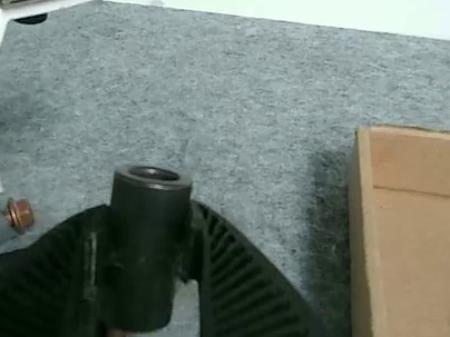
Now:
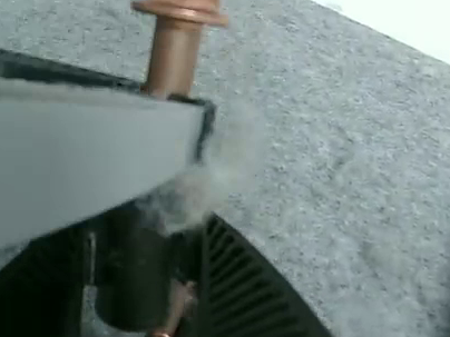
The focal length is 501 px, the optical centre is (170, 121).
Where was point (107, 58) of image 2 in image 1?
out of view
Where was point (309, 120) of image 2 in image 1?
[151, 116]
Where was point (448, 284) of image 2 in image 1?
[302, 216]
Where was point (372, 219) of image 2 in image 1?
[225, 185]
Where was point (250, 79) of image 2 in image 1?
[88, 97]
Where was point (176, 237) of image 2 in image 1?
moved
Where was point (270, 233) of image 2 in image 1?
hidden
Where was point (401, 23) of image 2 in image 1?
out of view
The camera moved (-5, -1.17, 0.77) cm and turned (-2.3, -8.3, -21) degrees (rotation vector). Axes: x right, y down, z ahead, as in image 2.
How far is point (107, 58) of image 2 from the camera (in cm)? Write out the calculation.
Match in image 1: out of view, so can't triangulate
Estimated depth ≈ 33.5 cm
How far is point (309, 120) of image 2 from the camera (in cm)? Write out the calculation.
Match in image 1: (151, 116)
Lens distortion: small
Without the rotation = (151, 116) rotated by (2.3, 8.3, 21) degrees = (229, 103)
Parallax in x = 229 − 309 = -80 px
Pixels from centre = 229 − 170 = 59 px
Depth = (focal length × move right − pixels from centre × move ahead) ÷ parallax = (501 × (-5) − 59 × 0.77) ÷ (-80) = (-2505 − 45.43) ÷ (-80) = -2550.43 ÷ (-80) = 31.9 cm
